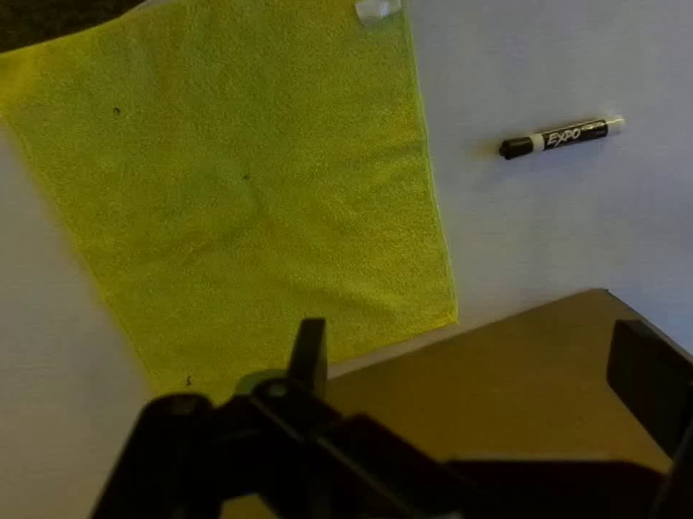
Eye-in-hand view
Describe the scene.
A yellow cloth lies on a pale surface, with a black and white Expo marker to its right. A flat brown piece that looks like cardboard is at the lower right. Dark gripper parts show along the bottom and right edges.
How far off is the spot at pixel 605,338 from whoever took this picture?
0.502 m.
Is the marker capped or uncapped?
Capped
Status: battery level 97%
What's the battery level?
The battery level is 97%.
The spot at pixel 512,320 or the spot at pixel 327,179: which one is farther away from the camera?
The spot at pixel 512,320.
Distance from camera to the marker located at 562,137: does it exceed 1 m? Yes or no?
No.
Which sits in front relative to the camera, the cloth located at 252,202 or the spot at pixel 184,441?
The spot at pixel 184,441.
